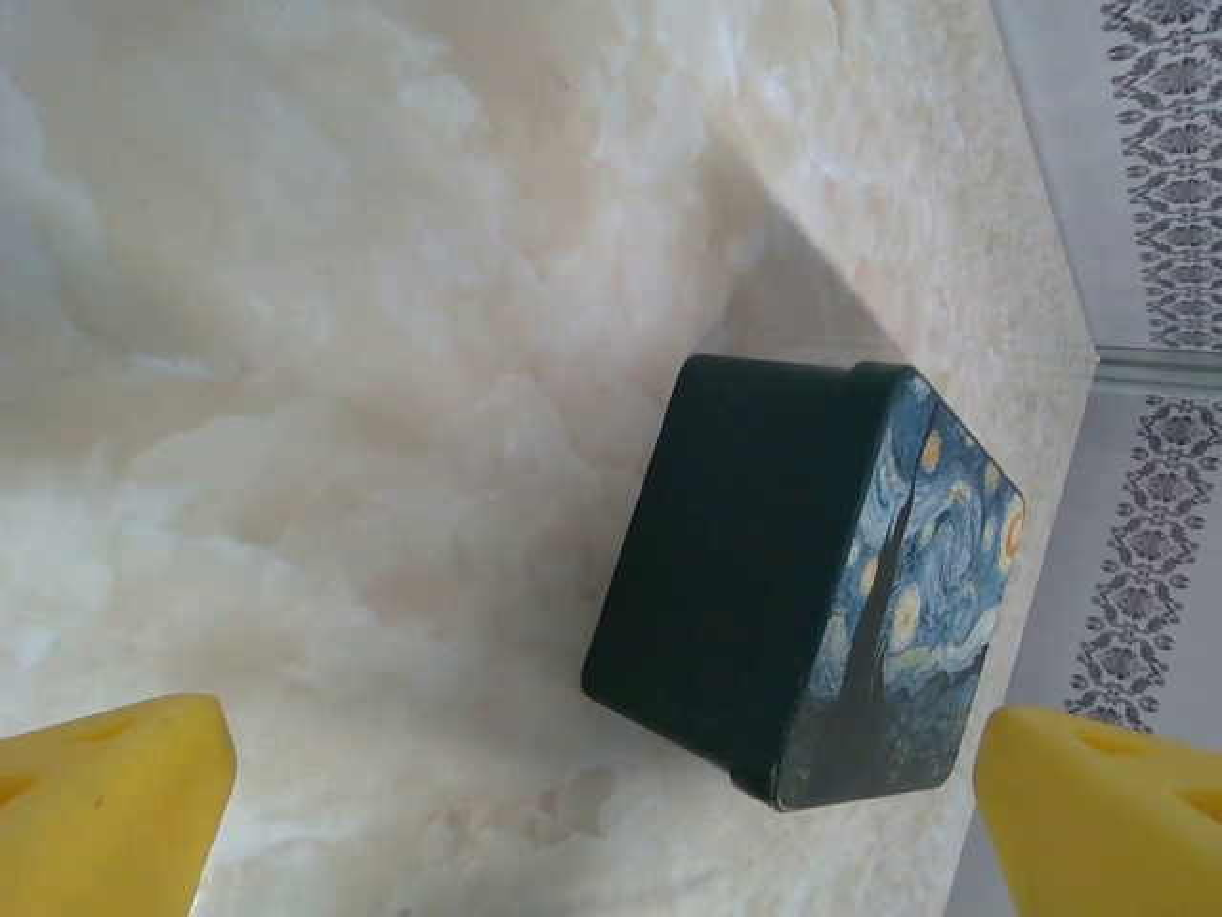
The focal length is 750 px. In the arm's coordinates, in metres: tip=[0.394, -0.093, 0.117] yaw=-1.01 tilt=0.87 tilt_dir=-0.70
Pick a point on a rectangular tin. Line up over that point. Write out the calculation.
Rectangular tin: at (755, 574)
Spot straight below the gripper: (248, 555)
Offset right in the picture ~ 0.118 m
Offset up in the picture ~ -0.023 m
Picture right, in the arm's axes = (cos(yaw), sin(yaw)) = (cos(-1.01), sin(-1.01)) = (0.532, -0.847)
Picture up, in the arm's axes = (-sin(yaw), cos(yaw)) = (0.847, 0.532)
Move = offset right * picture right + offset up * picture up = 0.118 * (0.532, -0.847) + (-0.023) * (0.847, 0.532) = (0.043, -0.112) m
Target = tip + move = (0.394, -0.093) + (0.043, -0.112) = (0.437, -0.205) m
Distance to move = sqrt(0.043**2 + (-0.112)**2) = 0.120 m
Lined up to begin with (within 0.02 m)? 0.120 >= 0.02, so no
